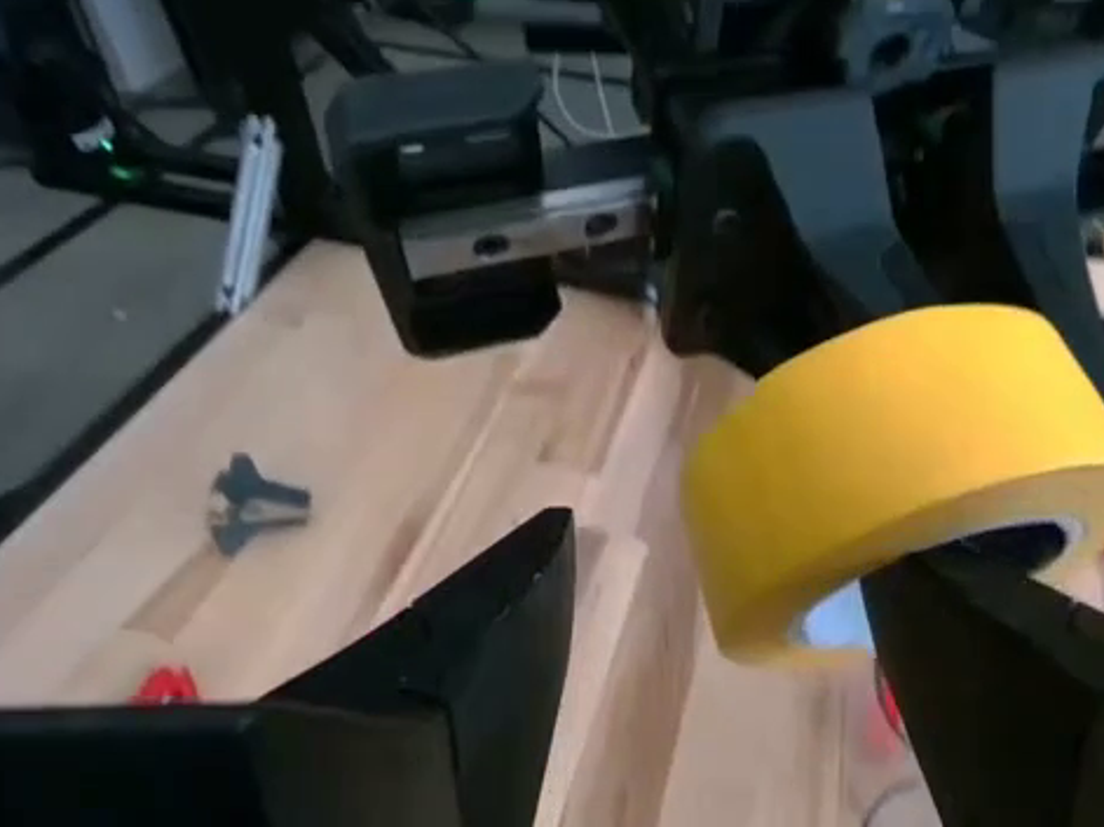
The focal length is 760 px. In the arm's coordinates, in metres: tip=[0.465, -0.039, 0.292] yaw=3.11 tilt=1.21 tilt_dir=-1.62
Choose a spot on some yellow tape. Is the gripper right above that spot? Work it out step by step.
Yellow tape: at (931, 432)
Where the gripper would land: (727, 533)
Offset right in the picture ≈ 0.019 m
Offset up in the picture ≈ -0.006 m (measured parallel to the ground, though from here the point appears above the landing spot)
Picture right, in the arm's axes = (cos(yaw), sin(yaw)) = (cos(3.11), sin(3.11)) = (-1.000, 0.032)
Picture up, in the arm's axes = (-sin(yaw), cos(yaw)) = (-0.032, -1.000)
Move = offset right · picture right + offset up · picture up = 0.019 · (-1.000, 0.032) + (-0.006) · (-0.032, -1.000) = (-0.019, 0.007) m
Target = tip + move = (0.465, -0.039) + (-0.019, 0.007) = (0.446, -0.032) m
Distance to move = √((-0.019)² + 0.007²) = 0.02025 m
Lined up (within 0.02 m)? 0.02025 ≥ 0.02, so no
